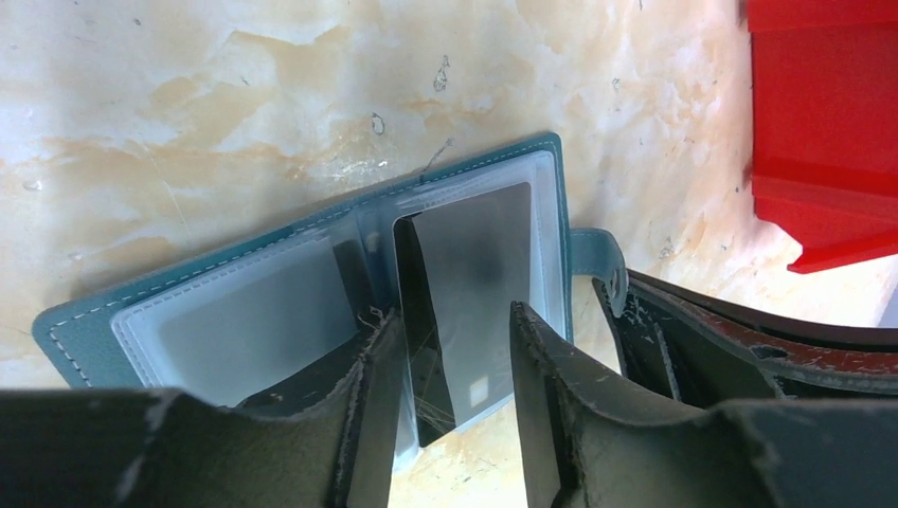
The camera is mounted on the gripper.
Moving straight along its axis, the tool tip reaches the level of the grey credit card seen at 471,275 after 1 centimeter.
